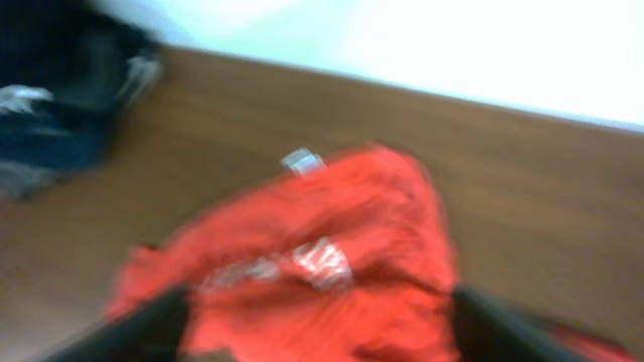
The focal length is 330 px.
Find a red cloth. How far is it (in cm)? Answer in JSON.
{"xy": [314, 261], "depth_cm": 34.0}
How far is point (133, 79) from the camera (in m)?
0.50
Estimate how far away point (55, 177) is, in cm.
48.1
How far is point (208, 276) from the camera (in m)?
0.38
